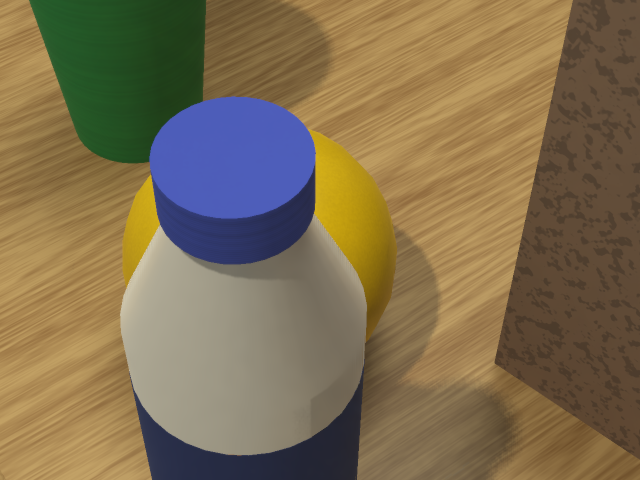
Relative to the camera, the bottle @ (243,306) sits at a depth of 22.7 centimeters.
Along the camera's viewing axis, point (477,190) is 42.2 centimeters out.
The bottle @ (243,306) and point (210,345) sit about 1.1 centimeters from each other.
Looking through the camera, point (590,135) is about 28.7 centimeters away.
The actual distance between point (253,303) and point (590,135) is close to 10.4 centimeters.
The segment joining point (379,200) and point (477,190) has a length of 8.6 centimeters.
